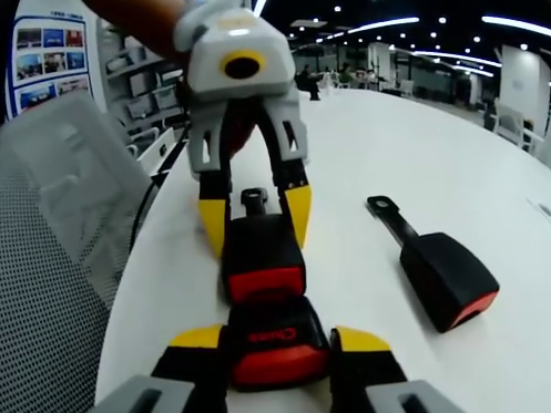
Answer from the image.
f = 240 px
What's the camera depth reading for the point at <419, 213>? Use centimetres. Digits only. 21.0
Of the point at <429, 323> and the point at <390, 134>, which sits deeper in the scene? point at <390, 134>
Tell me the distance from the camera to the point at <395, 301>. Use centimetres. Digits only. 13.0
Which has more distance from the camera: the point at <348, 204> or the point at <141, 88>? point at <141, 88>
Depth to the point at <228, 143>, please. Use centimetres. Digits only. 19.7
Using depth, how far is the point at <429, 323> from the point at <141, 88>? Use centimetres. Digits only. 307.8
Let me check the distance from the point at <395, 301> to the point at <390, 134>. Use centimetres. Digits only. 43.7
